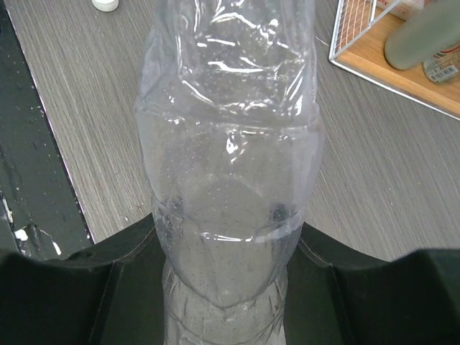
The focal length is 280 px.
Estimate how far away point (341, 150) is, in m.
0.388
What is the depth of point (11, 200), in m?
0.269
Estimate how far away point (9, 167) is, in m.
0.273
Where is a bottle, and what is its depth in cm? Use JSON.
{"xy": [432, 30], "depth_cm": 35.4}
